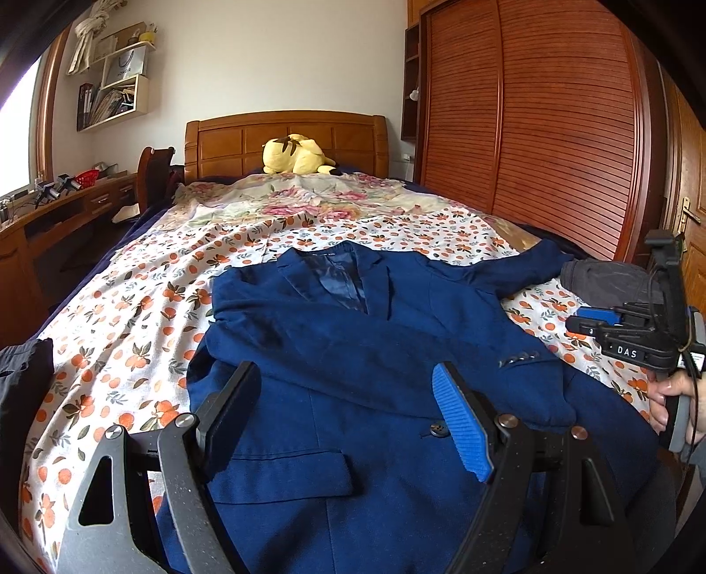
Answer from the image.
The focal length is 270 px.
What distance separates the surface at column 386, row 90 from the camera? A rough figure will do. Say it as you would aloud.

one hundred fifty-five centimetres

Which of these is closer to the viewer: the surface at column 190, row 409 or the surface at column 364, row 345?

the surface at column 190, row 409

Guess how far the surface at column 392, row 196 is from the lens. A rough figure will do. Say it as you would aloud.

one hundred fourteen centimetres

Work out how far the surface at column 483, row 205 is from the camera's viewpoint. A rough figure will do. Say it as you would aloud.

one hundred eight centimetres

